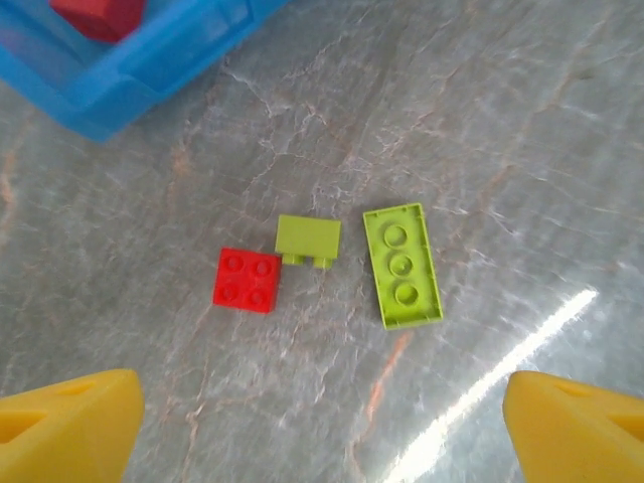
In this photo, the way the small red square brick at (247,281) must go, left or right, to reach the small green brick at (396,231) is right.
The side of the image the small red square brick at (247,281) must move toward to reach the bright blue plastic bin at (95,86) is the left.
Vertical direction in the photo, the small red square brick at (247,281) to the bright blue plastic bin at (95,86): up.
